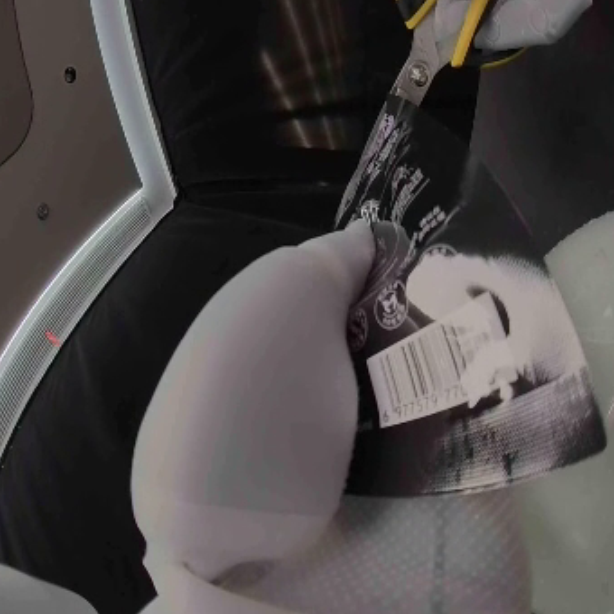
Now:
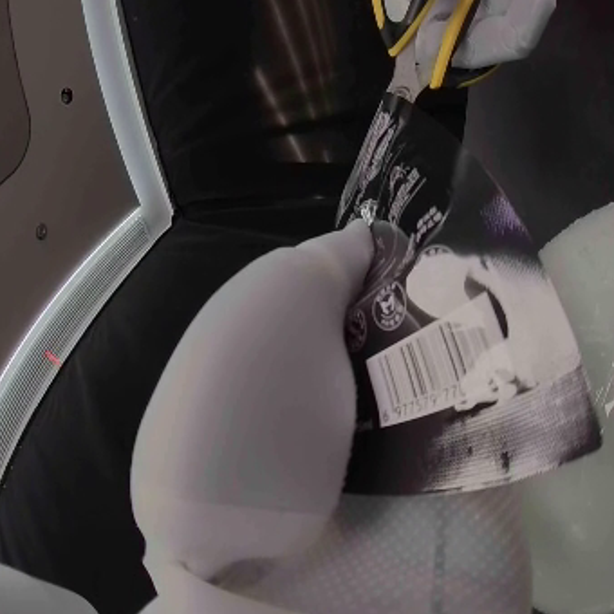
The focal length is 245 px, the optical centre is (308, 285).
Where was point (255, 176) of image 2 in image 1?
[259, 159]
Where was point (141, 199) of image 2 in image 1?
[144, 180]
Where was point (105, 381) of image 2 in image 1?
[105, 362]
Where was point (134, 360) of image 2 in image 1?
[134, 341]
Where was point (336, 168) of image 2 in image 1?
[342, 154]
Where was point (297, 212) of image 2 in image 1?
[300, 197]
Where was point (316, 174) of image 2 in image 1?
[322, 160]
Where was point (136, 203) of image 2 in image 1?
[138, 184]
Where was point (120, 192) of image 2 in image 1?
[122, 172]
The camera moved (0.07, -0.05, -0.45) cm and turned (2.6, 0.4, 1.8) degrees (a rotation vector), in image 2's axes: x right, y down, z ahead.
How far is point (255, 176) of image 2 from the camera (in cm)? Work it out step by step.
Same point in image 1: (259, 159)
Lens distortion: too large to triangulate
Estimated depth: about 113.3 cm
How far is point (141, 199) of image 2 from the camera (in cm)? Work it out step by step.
Same point in image 1: (144, 180)
Lens distortion: too large to triangulate
Estimated depth: about 112.2 cm
